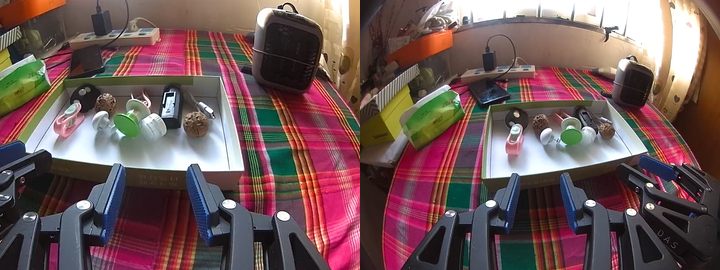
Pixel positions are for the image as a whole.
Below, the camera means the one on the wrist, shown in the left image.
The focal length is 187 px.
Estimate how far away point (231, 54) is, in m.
0.376
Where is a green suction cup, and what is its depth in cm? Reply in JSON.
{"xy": [127, 125], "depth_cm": 20.4}
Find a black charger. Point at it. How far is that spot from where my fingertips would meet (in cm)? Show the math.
Where the fingertips would meet: pixel (155, 173), depth ≈ 12.9 cm
Black charger: pixel (171, 106), depth ≈ 22.0 cm
Ahead = object depth − fingertip depth = 22.0 − 12.9 = 9.1 cm
Right of the fingertips ≈ 2.0 cm
Down from the fingertips ≈ -5.4 cm
Total distance = √(ahead² + right² + down²) = √(9.1² + 2.0² + (-5.4)²) = 10.8 cm
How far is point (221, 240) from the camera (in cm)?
6.4
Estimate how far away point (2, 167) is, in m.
0.094
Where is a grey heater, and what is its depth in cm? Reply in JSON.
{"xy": [288, 52], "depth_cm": 21.5}
